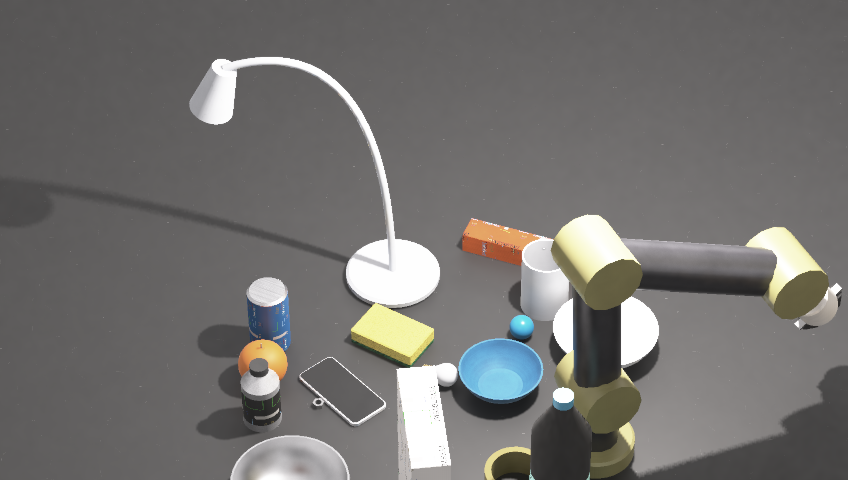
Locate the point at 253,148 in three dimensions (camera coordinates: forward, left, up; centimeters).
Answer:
(443.4, 30.2, 16.2)

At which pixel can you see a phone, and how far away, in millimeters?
[342,391], 3993 millimeters

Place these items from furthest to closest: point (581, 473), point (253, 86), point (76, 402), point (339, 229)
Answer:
point (253, 86), point (339, 229), point (76, 402), point (581, 473)

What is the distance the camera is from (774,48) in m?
4.629

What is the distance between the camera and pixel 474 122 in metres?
4.482

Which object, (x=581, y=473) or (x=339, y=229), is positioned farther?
(x=339, y=229)

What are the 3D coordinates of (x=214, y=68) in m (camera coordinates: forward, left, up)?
(3.926, 0.328, 0.269)

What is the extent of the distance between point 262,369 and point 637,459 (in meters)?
0.599

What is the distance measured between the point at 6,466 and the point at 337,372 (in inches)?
21.43

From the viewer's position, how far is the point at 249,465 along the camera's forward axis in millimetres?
3845

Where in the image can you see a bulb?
[446,374]

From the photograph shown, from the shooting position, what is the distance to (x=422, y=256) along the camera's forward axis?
4.204 meters

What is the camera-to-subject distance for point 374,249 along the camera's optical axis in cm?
421.7

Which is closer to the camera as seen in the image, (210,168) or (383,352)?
(383,352)

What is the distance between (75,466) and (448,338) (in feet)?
2.109

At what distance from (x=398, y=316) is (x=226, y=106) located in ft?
1.473

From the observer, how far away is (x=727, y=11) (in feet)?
15.454

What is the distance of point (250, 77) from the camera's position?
4.577 metres

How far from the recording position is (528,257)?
410.5 centimetres
